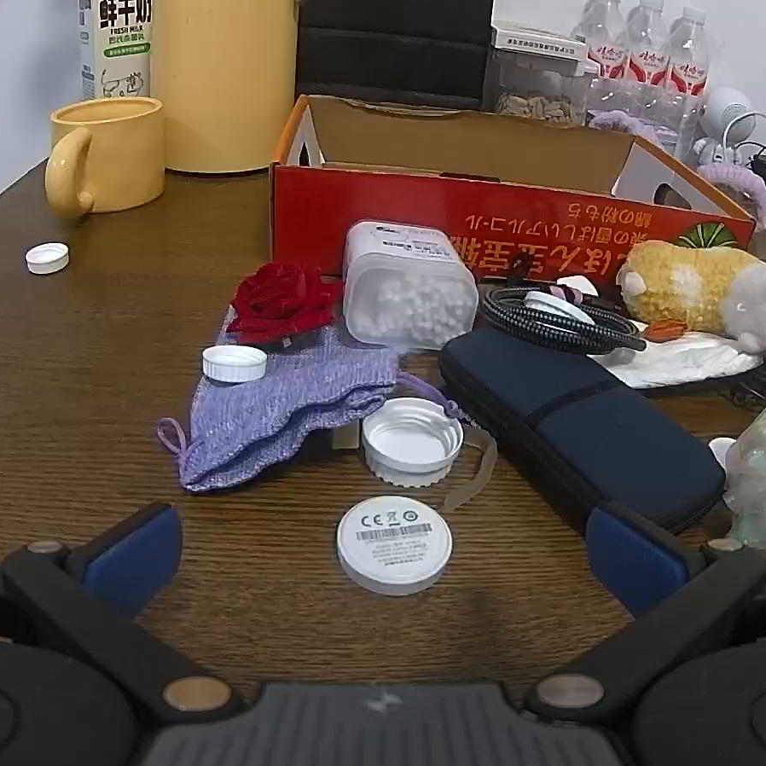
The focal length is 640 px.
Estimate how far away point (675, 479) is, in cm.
23.0
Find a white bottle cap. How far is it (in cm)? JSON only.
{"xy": [391, 542], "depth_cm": 21.6}
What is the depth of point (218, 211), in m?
0.483
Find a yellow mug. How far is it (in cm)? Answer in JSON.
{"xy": [107, 165], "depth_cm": 44.7}
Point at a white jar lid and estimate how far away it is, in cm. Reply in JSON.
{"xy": [226, 361], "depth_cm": 28.4}
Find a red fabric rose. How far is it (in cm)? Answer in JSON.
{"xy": [283, 299], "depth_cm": 30.5}
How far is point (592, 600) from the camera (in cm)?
21.0
